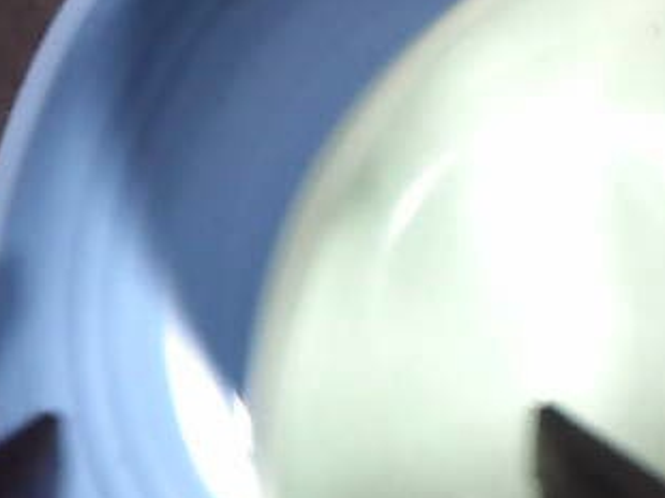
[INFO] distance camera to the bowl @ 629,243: 7.2 inches
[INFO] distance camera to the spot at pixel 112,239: 6.0 inches
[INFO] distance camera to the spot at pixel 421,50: 4.4 inches
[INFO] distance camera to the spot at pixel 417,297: 6.8 inches
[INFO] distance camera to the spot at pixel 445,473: 7.1 inches
